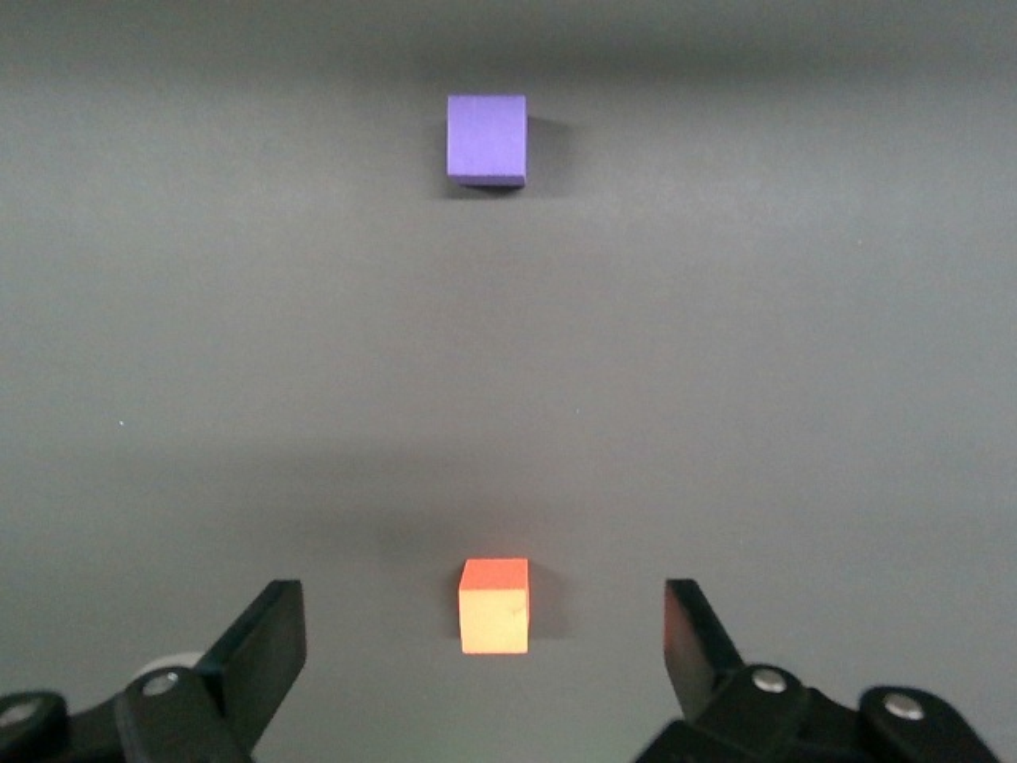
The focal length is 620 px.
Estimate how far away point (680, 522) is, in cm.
59.0
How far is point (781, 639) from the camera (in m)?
0.604
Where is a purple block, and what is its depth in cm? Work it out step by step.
Pixel: (485, 123)
Opposite edges: (487, 96), (487, 185)
Apparent size = 185 − 96 = 89 px
Physical size ≈ 6.7 cm
Distance from the camera = focal length × physical size / apparent size = 620 × 6.7 / 89 = 46.7 cm
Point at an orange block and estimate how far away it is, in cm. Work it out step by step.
Pixel: (496, 584)
Opposite edges: (494, 560), (494, 652)
Apparent size = 652 − 560 = 92 px
Physical size ≈ 8.2 cm
Distance from the camera = focal length × physical size / apparent size = 620 × 8.2 / 92 = 55.3 cm
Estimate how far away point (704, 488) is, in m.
0.583
